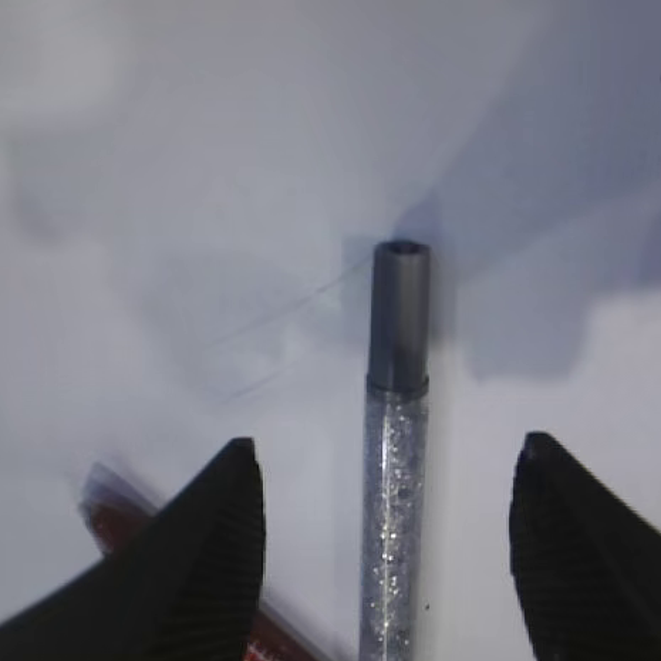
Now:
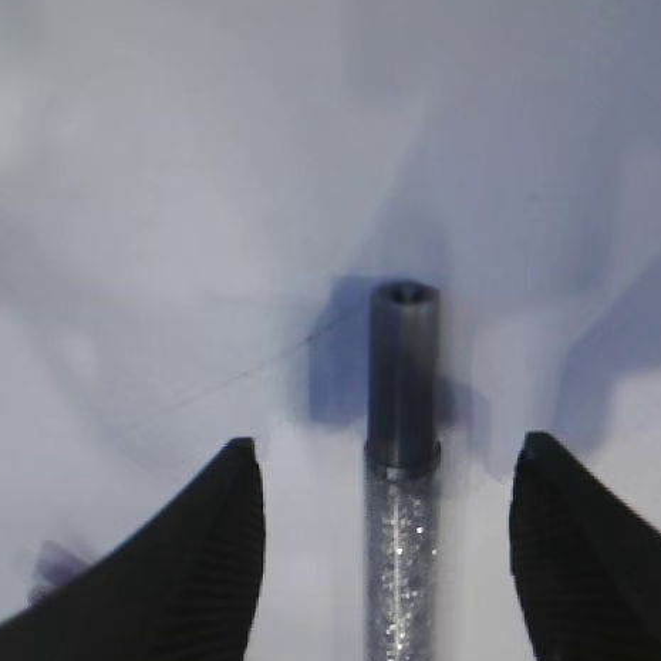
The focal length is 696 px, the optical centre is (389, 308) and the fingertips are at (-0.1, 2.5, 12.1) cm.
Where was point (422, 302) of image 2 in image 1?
[416, 253]
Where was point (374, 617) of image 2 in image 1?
[369, 525]
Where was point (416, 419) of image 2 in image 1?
[408, 349]
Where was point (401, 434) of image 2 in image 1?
[396, 361]
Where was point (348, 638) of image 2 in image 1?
[350, 540]
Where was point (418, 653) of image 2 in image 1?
[405, 557]
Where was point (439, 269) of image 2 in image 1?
[433, 229]
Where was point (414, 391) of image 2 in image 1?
[407, 326]
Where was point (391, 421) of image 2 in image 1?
[388, 350]
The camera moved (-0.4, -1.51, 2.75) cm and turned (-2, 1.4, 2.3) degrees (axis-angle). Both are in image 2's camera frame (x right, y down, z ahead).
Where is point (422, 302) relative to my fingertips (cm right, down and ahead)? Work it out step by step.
Match in image 1: (416, 253)
Lens distortion: small
With the camera's turn undone = (416, 253) rotated by (2, -1.4, -2.3) degrees = (396, 228)
Parallax in y = 228 - 302 = -74 px
Pixels from centre = 228 - 308 = -80 px
Depth = (focal length * move down - pixels from centre * move ahead) / parallax = (696 * (-1.51) - (-80) * 2.75) / (-74) = (-1050.96 - (-220)) / (-74) = -830.96 / (-74) = 11.2 cm
Right of the camera = (x - centre x) * depth / focal length = (422 - 389) * 11.2 / 696 = 0.5 cm
Down from the camera = (y - centre y) * depth / focal length = (302 - 308) * 11.2 / 696 = -0.1 cm
Offset = (right, down, depth) - fingertips = (0.5, -0.1, 11.2) - (-0.1, 2.5, 12.1) = (0.6, -2.6, -0.9) cm
Would closing now pinch that exact spot? no
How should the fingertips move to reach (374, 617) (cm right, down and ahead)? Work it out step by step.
Match in image 1: (369, 525)
Lens distortion: small
With the camera's turn undone = (369, 525) rotated by (2, -1.4, -2.3) degrees = (360, 500)
Parallax in y = 500 - 617 = -117 px
Pixels from centre = 500 - 308 = 192 px
Depth = (focal length * move down - pixels from centre * move ahead) / parallax = (696 * (-1.51) - 192 * 2.75) / (-117) = (-1050.96 - 528) / (-117) = -1578.96 / (-117) = 13.5 cm
Right of the camera = (x - centre x) * depth / focal length = (374 - 389) * 13.5 / 696 = -0.3 cm
Down from the camera = (y - centre y) * depth / focal length = (617 - 308) * 13.5 / 696 = 6.0 cm
Offset = (right, down, depth) - fingertips = (-0.3, 6.0, 13.5) - (-0.1, 2.5, 12.1) = (-0.2, 3.5, 1.4) cm
Would closing now pinch that exact spot? no
